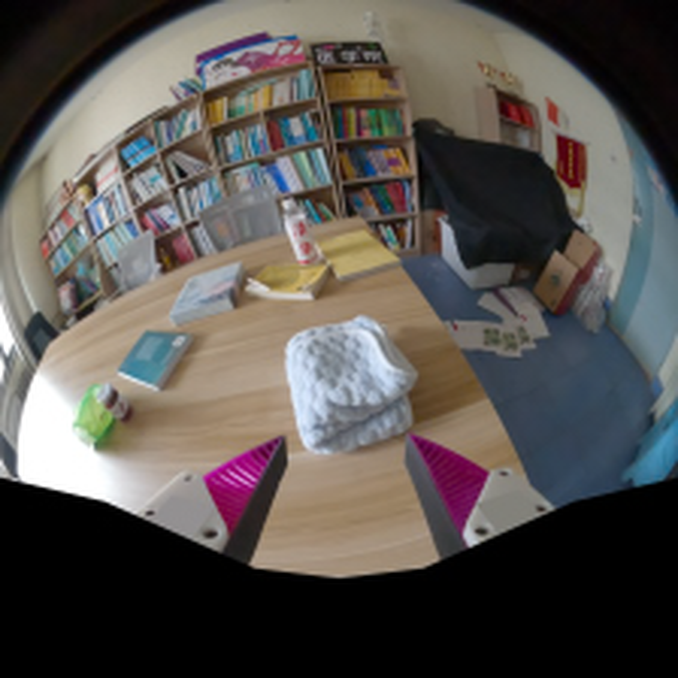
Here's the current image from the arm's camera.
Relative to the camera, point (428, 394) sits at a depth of 411 mm.
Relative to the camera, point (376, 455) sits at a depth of 355 mm.
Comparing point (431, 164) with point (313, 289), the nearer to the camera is point (313, 289).
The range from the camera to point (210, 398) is 476 mm.
